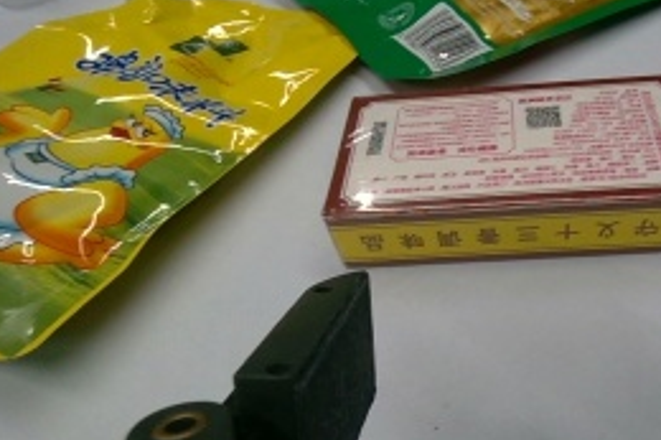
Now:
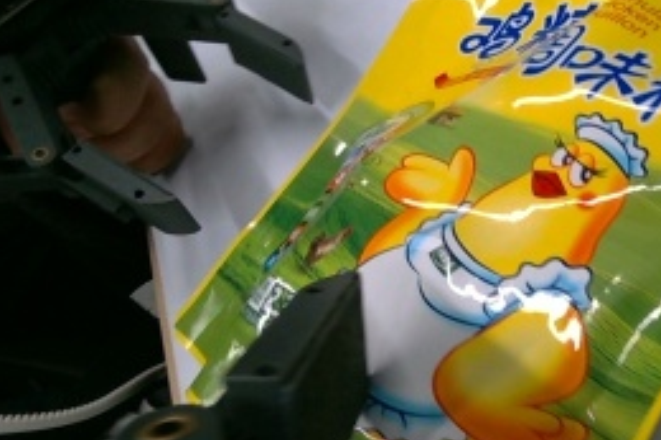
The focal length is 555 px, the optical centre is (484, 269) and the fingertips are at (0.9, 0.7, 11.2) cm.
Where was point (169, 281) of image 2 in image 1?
out of view
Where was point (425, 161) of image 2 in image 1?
[32, 109]
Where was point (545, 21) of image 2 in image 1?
[145, 63]
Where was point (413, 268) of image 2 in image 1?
[9, 157]
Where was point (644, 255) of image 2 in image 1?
[173, 171]
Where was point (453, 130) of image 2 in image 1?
[58, 97]
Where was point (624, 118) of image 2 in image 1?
[173, 110]
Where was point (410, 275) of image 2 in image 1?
[6, 160]
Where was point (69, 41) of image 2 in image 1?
out of view
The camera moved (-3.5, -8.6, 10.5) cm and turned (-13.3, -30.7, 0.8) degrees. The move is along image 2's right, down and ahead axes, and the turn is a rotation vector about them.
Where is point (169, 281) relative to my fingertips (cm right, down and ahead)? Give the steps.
Match in image 1: out of view, so can't triangulate
Depth by eye: about 23.8 cm
Right of the camera: about -13.7 cm
Down from the camera: about 0.5 cm
Offset = (right, down, depth) - fingertips = (-13.7, 0.5, 23.8) - (0.9, 0.7, 11.2) = (-14.6, -0.2, 12.6) cm
Would closing now pinch that exact spot? no
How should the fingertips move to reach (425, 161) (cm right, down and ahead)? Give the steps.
Match in image 1: (32, 109)
Lens distortion: small
Corrected for the turn = (32, 109) rotated by (13.3, 30.7, -0.8) degrees = (382, 15)
Parallax in y = 15 - 161 = -146 px
Pixels from centre = 15 - 269 = -254 px
Depth = (focal length * move down - pixels from centre * move ahead) / parallax = (555 * (-8.6) - (-254) * 10.5) / (-146) = (-4773 - (-2667)) / (-146) = -2106 / (-146) = 14.4 cm
Right of the camera = (x - centre x) * depth / focal length = (425 - 484) * 14.4 / 555 = -1.5 cm
Down from the camera = (y - centre y) * depth / focal length = (161 - 269) * 14.4 / 555 = -2.8 cm
Offset = (right, down, depth) - fingertips = (-1.5, -2.8, 14.4) - (0.9, 0.7, 11.2) = (-2.4, -3.5, 3.2) cm
Would closing now pinch that exact spot? no
